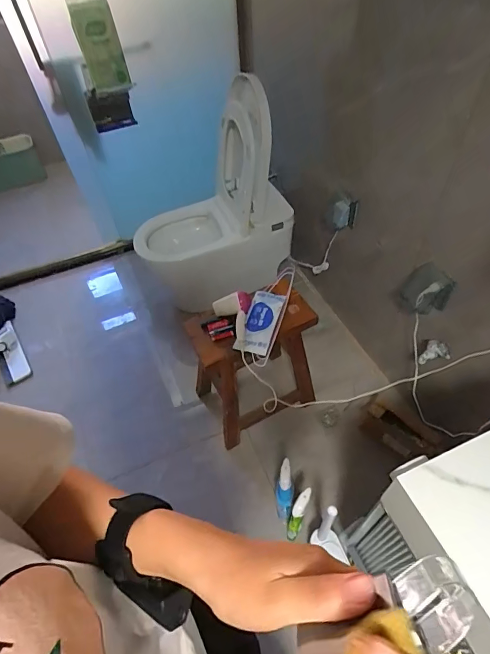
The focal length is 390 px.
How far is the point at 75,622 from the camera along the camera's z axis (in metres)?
0.22

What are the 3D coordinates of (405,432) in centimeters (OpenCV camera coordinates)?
(57.8, 37.9, 138.7)

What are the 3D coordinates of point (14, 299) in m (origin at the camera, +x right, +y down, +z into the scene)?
(-1.260, -0.148, 2.110)

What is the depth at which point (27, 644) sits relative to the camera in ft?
0.61

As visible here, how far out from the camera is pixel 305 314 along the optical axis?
4.141 ft

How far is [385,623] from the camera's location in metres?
0.17

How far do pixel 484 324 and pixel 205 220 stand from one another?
49.97 inches

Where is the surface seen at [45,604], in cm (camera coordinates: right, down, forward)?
(-10.6, 14.7, 20.5)

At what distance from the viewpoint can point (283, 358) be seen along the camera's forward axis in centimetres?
172.4

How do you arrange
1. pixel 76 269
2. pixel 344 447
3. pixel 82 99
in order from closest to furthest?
1. pixel 344 447
2. pixel 82 99
3. pixel 76 269

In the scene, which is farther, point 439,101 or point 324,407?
point 324,407

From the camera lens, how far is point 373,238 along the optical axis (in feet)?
5.12

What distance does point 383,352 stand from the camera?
1.60 m

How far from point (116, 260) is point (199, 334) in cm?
136.1

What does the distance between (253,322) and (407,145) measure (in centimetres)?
76.3

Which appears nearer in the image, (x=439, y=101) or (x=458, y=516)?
(x=458, y=516)

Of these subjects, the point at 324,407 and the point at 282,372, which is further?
the point at 282,372

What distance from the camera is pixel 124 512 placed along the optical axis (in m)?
0.30

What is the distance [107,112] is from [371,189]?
1.35 metres

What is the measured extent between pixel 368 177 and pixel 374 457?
102.8cm

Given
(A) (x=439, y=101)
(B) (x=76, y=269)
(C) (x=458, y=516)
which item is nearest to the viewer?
(C) (x=458, y=516)

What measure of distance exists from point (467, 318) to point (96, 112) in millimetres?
1943

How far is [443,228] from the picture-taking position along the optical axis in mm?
1173
